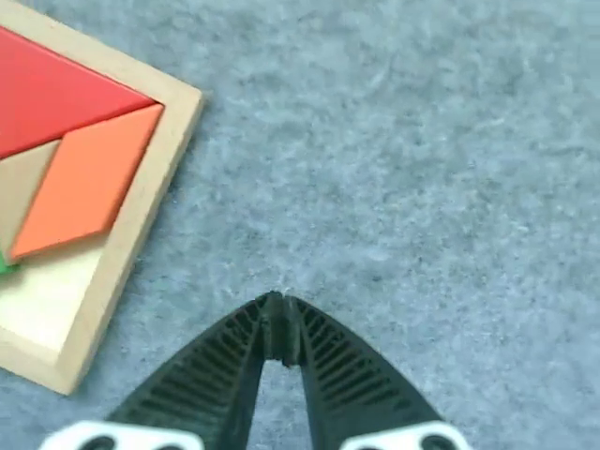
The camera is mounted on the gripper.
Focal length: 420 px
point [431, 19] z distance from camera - 14.7 centimeters
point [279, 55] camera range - 14.9 centimeters
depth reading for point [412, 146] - 15.1 centimeters
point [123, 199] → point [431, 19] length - 12.4 centimeters
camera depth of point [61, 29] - 14.2 centimeters
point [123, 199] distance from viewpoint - 14.7 centimeters
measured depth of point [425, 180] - 15.3 centimeters
